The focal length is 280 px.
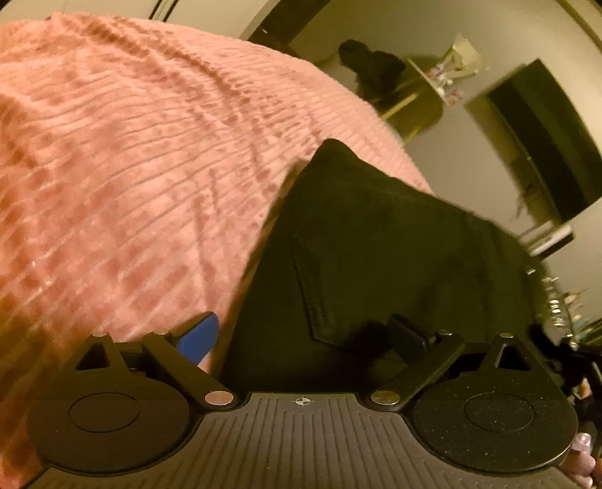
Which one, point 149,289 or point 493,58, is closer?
point 149,289

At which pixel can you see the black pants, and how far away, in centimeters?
(376, 245), 21.4 centimeters

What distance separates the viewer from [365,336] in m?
0.164

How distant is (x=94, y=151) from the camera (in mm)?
154

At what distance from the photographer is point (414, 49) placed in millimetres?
1687

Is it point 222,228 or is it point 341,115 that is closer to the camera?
point 222,228

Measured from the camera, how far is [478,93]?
59.67 inches

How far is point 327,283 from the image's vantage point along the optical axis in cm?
18.2

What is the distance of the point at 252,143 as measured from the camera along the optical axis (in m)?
0.274

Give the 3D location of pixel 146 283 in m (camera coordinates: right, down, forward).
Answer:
(-0.094, 0.020, 0.151)

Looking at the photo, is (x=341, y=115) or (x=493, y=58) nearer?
(x=341, y=115)

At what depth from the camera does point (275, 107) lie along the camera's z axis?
0.344 metres

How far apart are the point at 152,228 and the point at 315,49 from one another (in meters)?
2.740

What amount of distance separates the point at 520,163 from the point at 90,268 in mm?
2215

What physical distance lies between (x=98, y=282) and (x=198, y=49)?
33.9 centimetres

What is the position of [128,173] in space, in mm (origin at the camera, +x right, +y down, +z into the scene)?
(-123, -54, 168)

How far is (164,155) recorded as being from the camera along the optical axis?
19.6 cm

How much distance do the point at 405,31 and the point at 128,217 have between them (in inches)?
98.13

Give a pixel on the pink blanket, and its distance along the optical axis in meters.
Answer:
[132, 151], 0.176 meters
